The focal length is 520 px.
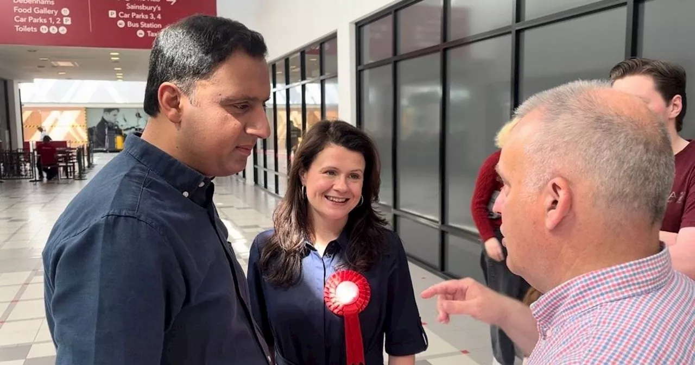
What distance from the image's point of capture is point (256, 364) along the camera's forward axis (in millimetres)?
1057

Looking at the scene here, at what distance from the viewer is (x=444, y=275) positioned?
16.4ft

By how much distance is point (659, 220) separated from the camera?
77cm

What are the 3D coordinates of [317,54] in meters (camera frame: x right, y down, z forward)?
(-0.48, -2.05, 8.32)

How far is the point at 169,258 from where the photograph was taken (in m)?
0.86

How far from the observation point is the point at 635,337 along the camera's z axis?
25.9 inches

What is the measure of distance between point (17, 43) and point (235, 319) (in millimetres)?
9598

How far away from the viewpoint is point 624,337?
0.66 meters

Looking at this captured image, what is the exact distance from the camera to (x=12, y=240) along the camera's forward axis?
268 inches

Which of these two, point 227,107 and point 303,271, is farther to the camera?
point 303,271

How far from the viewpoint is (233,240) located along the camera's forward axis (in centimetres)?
652

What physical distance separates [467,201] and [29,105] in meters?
29.4

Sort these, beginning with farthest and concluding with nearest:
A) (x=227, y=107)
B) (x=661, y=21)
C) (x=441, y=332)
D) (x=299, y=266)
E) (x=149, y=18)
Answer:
(x=149, y=18) → (x=441, y=332) → (x=661, y=21) → (x=299, y=266) → (x=227, y=107)

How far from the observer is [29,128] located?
92.5ft

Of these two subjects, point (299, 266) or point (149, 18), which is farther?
point (149, 18)

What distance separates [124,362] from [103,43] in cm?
944

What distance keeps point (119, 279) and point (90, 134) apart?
1274 inches

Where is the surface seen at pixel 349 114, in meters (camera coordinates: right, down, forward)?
(0.03, -0.89, 6.73)

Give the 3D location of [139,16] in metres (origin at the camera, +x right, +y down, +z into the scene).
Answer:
(-3.60, -2.87, 8.95)

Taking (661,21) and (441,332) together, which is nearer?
(661,21)

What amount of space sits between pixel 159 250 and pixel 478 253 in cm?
406

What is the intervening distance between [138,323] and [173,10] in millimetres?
9266

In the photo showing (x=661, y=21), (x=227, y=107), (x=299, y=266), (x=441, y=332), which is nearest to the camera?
(x=227, y=107)
